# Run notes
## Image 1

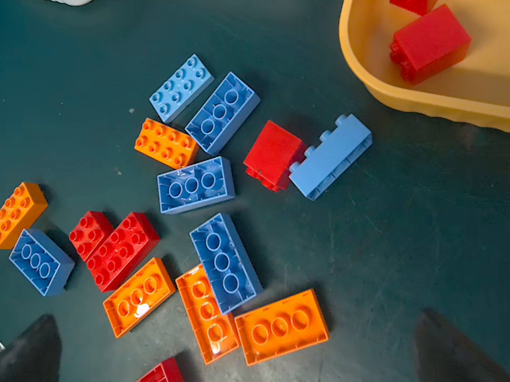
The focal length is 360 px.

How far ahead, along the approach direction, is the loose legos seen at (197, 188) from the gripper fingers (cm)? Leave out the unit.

19.8

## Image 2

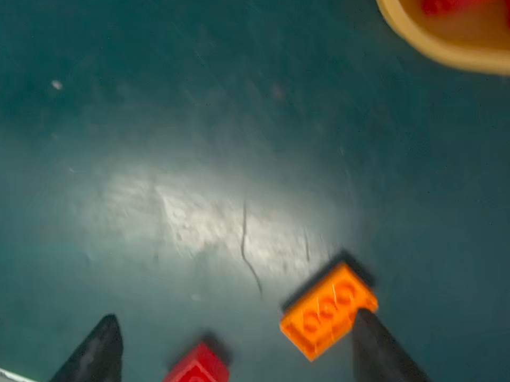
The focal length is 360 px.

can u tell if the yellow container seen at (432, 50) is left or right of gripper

right

